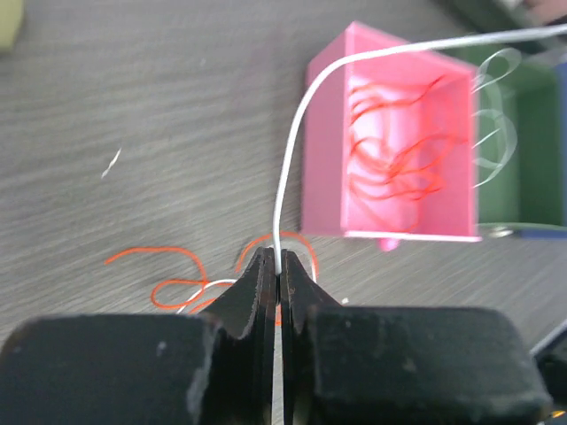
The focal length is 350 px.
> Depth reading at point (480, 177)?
Depth: 43.4 cm.
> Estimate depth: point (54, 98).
Somewhere near 24.3 cm.
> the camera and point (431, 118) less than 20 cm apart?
No
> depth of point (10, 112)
23.2 cm or so.
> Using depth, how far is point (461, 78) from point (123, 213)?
It comes to 33.2 cm.
